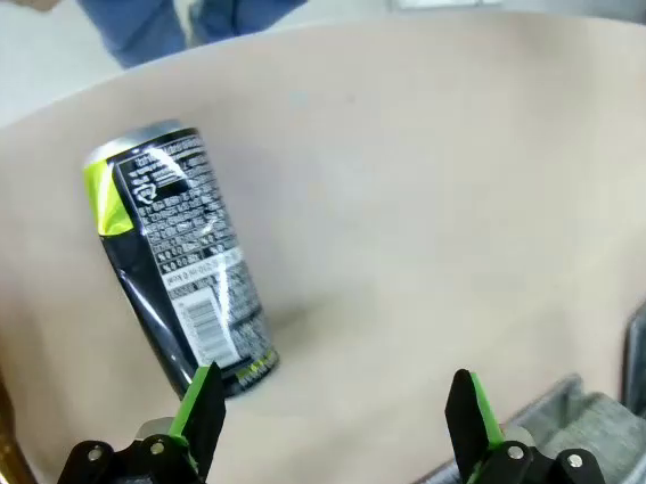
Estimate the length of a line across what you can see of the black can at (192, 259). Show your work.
Real span ≈ 5.0 cm
Edges: (121, 286), (238, 243)
Apparent span = sqrt((238 - 121)^2 + (286 - 243)^2) = 125 px
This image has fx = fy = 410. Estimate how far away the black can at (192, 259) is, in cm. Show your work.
Depth = focal length * real span / apparent span = 410 * 5.0 / 125 = 16.4 cm
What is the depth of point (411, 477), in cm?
27.2
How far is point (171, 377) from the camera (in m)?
0.165
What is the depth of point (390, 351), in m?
0.242
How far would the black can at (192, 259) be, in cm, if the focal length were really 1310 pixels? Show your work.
Depth = focal length * real span / apparent span = 1310 * 5.0 / 125 = 52.4 cm
